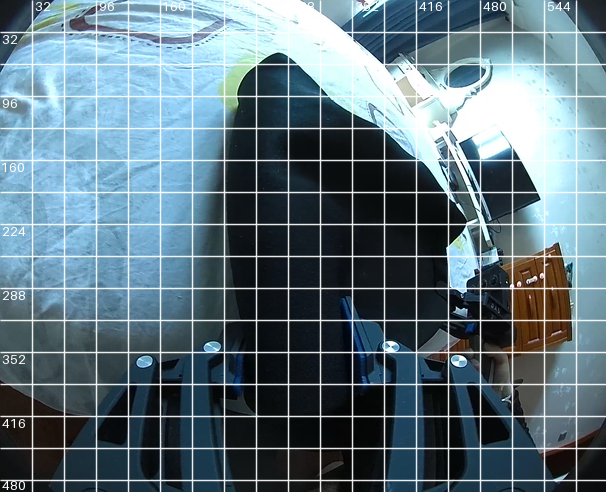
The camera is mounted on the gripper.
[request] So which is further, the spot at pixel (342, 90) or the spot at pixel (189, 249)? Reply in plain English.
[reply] The spot at pixel (342, 90) lies farther out.
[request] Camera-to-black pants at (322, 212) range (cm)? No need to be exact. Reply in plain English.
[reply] 12 centimeters.
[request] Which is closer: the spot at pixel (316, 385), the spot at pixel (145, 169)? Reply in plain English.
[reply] Looks like the spot at pixel (316, 385).
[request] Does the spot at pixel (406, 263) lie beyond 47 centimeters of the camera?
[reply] No
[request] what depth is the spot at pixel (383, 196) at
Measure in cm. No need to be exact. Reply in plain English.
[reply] Close to 20 centimeters.
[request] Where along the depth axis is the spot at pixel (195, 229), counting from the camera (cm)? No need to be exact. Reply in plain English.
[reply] It's roughly 13 centimeters from the lens.
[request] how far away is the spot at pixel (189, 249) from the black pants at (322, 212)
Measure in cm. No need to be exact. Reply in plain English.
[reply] Just about 8 centimeters.
